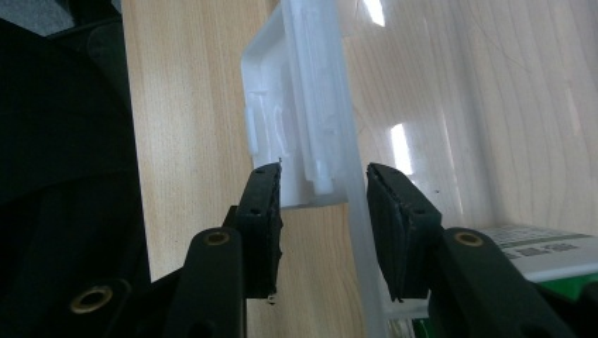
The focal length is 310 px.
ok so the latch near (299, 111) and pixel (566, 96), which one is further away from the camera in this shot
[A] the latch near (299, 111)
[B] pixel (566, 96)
[B]
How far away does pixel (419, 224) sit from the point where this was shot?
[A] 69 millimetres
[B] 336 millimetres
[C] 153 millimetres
[A]
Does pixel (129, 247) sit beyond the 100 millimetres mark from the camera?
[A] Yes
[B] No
[A]
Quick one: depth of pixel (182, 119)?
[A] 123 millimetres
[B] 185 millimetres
[B]
